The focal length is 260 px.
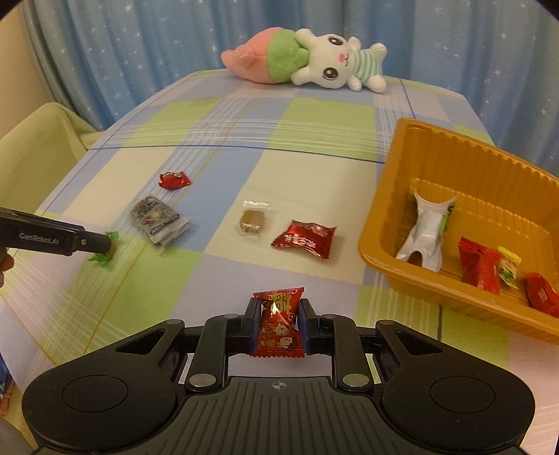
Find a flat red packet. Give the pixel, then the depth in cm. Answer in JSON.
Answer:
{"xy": [304, 237], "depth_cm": 22.2}

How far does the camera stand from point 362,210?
0.252m

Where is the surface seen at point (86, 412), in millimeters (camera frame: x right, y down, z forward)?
(-42, 37, 36)

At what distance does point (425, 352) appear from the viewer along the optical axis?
0.068 meters

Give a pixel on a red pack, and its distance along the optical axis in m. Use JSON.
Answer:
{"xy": [477, 265], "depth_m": 0.166}

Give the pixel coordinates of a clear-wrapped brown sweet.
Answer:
(253, 221)

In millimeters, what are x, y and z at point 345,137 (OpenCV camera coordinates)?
(93, -146, 336)

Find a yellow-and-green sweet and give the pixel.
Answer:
[508, 267]

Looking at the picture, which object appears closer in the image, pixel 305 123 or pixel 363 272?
pixel 363 272

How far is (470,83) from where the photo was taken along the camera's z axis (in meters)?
0.497

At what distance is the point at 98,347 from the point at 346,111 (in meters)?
0.466

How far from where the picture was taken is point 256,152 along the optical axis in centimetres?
33.0

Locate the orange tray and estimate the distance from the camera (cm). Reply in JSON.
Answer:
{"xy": [385, 217], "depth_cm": 16.2}

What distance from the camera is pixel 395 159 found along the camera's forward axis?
0.200 m

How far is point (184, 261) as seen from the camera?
0.776 feet

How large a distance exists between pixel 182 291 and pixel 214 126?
29.5 centimetres

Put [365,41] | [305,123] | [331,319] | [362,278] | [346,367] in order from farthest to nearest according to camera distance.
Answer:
[365,41]
[305,123]
[362,278]
[331,319]
[346,367]

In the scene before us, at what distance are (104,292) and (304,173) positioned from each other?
256 mm

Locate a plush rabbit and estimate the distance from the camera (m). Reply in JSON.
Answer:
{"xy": [332, 63], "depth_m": 0.401}

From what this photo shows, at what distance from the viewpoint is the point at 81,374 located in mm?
48

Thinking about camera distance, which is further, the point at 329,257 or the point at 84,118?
the point at 84,118

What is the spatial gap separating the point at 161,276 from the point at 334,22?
0.678 metres

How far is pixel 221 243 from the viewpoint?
24.6 centimetres
